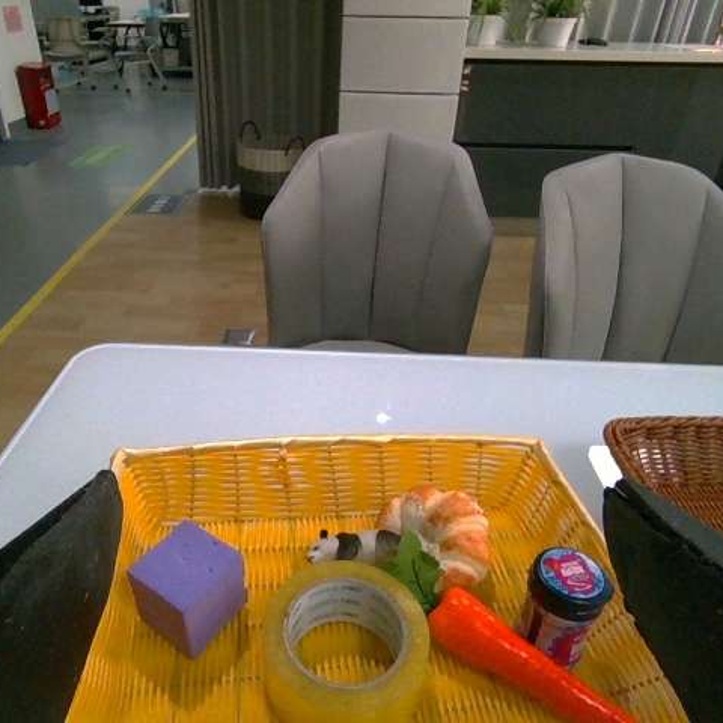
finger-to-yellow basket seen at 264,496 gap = 43.3 centimeters
